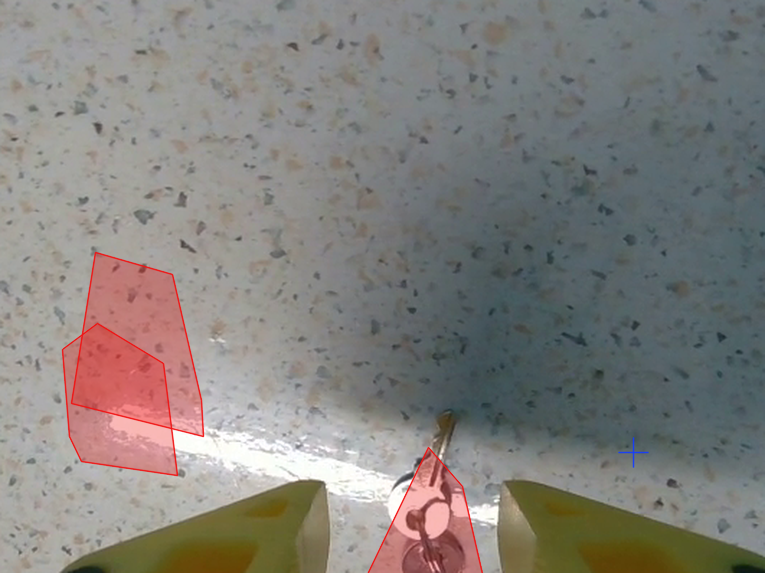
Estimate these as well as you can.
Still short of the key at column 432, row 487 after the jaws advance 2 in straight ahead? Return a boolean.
False
